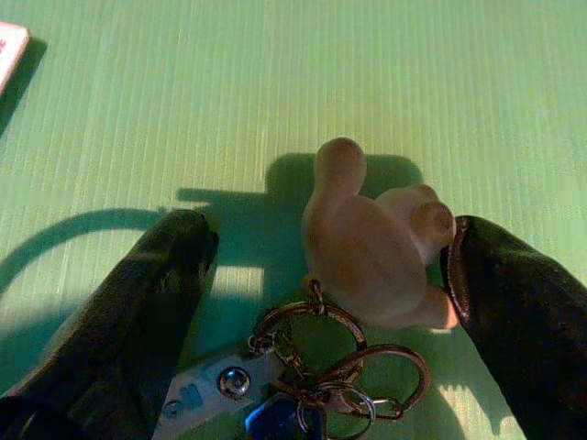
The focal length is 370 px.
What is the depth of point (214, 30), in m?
0.13
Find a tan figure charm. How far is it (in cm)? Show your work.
Position in the image: (371, 243)
Edge pixels: (303, 235), (455, 231)
Span in pixels = √((455 − 303)² + (235 − 231)²) = 152 px
Physical span ≈ 3.7 cm
Depth = focal length × physical span / span in pixels = 370 × 3.7 / 152 = 9.0 cm
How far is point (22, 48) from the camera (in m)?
0.11
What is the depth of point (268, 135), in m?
0.12
